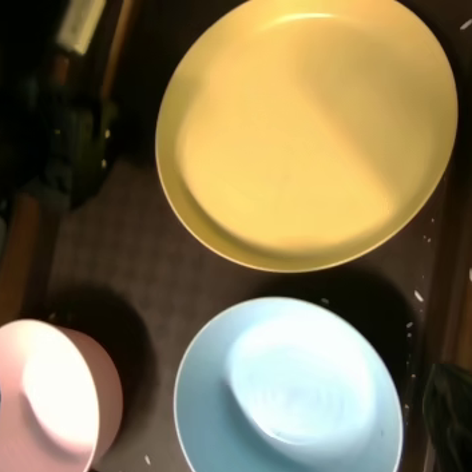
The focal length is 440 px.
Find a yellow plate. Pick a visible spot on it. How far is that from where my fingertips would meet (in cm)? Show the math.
Where the fingertips would meet: at (204, 398), depth ≈ 9.5 cm
Yellow plate: at (306, 125), depth ≈ 28.2 cm
Forward = object depth − fingertip depth = 28.2 − 9.5 = 18.7 cm
Right of the fingertips ≈ 6.6 cm
Down from the fingertips ≈ -10.9 cm
Total distance = √(forward² + right² + down²) = √(18.7² + 6.6² + (-10.9)²) = 22.6 cm
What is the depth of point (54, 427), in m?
0.331
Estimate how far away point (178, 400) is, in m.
0.251
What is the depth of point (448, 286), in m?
0.242
